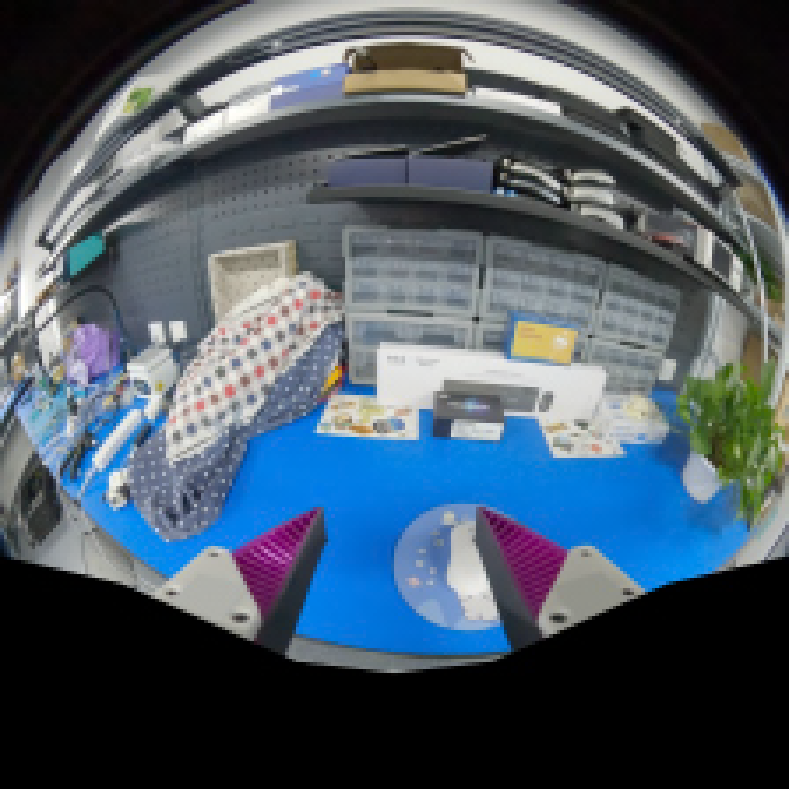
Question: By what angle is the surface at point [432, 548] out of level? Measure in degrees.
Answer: approx. 1°

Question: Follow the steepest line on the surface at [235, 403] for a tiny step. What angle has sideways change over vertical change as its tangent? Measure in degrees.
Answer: approx. 2°

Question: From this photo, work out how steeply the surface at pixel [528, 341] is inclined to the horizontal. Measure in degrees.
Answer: approx. 89°

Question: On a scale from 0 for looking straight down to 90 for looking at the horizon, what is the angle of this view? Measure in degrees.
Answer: approx. 57°

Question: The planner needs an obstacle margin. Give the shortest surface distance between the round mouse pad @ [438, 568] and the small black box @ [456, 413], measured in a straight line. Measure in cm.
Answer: approx. 16.5 cm

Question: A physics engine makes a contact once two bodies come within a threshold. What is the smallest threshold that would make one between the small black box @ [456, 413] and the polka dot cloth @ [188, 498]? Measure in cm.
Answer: approx. 22.8 cm

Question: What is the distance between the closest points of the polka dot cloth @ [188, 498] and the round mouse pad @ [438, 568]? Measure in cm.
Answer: approx. 27.6 cm

